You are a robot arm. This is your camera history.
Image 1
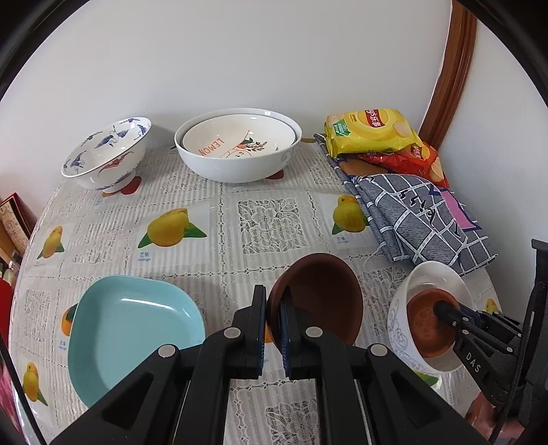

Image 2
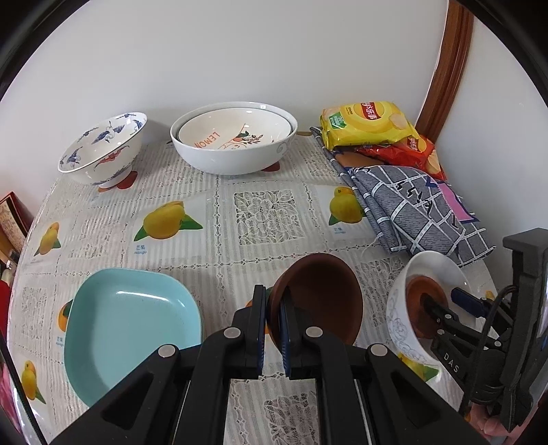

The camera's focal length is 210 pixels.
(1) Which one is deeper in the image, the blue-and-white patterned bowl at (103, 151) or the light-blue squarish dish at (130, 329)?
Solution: the blue-and-white patterned bowl
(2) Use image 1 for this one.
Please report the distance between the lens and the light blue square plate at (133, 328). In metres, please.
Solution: Approximately 0.161 m.
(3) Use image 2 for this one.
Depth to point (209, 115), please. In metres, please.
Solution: That's 0.326 m.
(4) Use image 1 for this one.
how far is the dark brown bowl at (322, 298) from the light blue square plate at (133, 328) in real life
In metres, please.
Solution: Around 0.178 m.
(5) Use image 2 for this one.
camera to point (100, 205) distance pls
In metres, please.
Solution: It's about 0.252 m away.
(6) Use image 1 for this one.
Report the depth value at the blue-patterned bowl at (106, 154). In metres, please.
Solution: 0.298 m, roughly.
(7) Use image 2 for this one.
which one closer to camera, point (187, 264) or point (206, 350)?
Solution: That would be point (206, 350).
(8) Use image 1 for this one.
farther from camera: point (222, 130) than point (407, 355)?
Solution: yes
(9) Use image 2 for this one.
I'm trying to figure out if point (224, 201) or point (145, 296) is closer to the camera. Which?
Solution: Point (145, 296) sits closer.
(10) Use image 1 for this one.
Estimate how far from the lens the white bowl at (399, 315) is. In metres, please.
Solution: Roughly 0.153 m from the viewpoint.
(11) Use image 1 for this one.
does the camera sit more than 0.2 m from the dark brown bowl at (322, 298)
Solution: no
